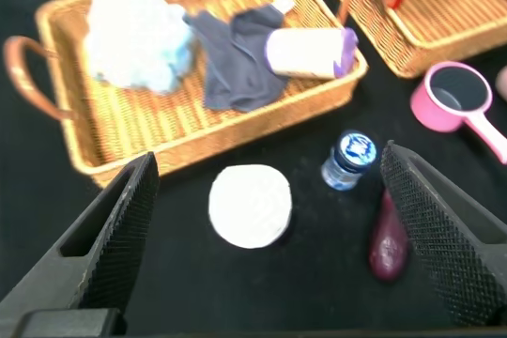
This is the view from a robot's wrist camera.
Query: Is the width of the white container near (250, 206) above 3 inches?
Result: Yes.
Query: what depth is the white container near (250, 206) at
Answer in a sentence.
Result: The z-distance from the camera to the white container near (250, 206) is 37.9 centimeters.
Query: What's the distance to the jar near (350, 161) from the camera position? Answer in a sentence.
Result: The camera sees the jar near (350, 161) at a depth of 34.0 centimeters.
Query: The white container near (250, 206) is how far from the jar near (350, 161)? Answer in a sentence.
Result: The jar near (350, 161) and the white container near (250, 206) sit about 13.1 centimeters from each other.
